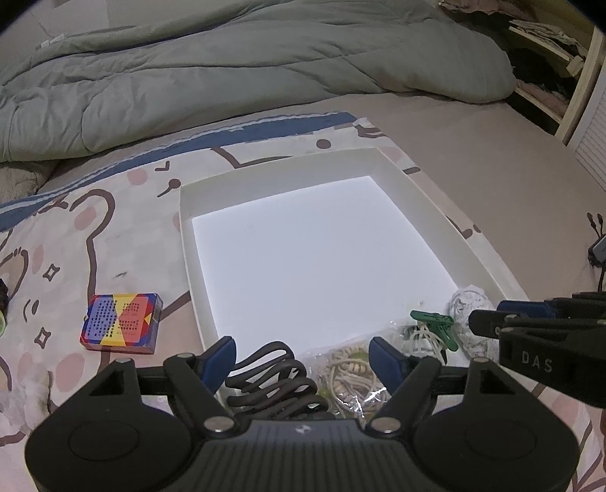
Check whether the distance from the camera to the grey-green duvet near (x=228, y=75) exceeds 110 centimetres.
no
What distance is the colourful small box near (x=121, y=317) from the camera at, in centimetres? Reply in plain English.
In camera coordinates, the colourful small box near (x=121, y=317) has a depth of 24.2 centimetres.
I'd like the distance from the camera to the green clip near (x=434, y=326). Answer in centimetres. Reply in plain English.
The camera sees the green clip near (x=434, y=326) at a depth of 24.2 centimetres.
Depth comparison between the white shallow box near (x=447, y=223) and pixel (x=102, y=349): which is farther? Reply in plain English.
Checking the white shallow box near (x=447, y=223) against pixel (x=102, y=349), the farther from the camera turns out to be the white shallow box near (x=447, y=223).
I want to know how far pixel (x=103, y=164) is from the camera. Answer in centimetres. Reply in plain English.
From the viewpoint of this photo, pixel (x=103, y=164) is 43.8 centimetres away.
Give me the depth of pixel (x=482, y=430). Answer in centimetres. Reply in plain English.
Looking through the camera, pixel (x=482, y=430) is about 5.0 centimetres away.
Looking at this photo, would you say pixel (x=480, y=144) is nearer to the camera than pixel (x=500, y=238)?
no
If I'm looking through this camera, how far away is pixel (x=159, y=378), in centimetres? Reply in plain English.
The z-distance from the camera to pixel (x=159, y=378) is 8.4 centimetres.
